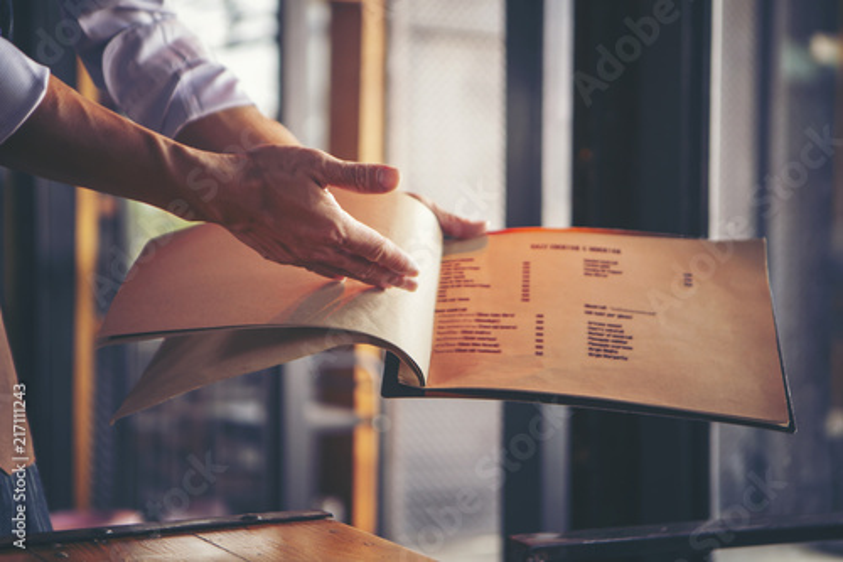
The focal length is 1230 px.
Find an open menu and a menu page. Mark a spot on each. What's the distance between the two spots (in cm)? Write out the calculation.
Open menu: at (474, 319), depth ≈ 100.1 cm
Menu page: at (612, 321), depth ≈ 97.3 cm
Difference across the image ≈ 10.8 cm
Depth difference = 100.1 - 97.3 = 2.8 cm
Total distance = sqrt(difference across the image^2 + depth difference^2) = sqrt(10.8^2 + 2.8^2) = 11.2 cm
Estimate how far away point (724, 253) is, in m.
1.008
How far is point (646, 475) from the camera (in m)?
1.295
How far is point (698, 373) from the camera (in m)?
0.941
